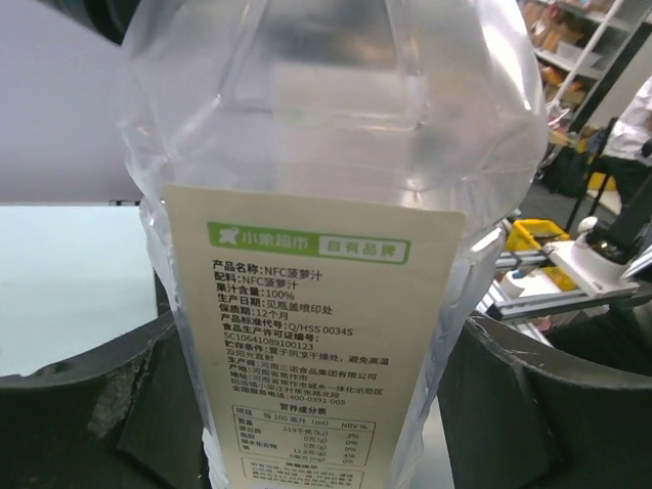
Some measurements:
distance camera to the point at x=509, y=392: 77 mm.
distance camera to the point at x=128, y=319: 517 mm.
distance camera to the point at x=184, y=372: 105 mm.
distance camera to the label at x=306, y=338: 92 mm.
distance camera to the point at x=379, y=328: 91 mm.
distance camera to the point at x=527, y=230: 2512 mm.
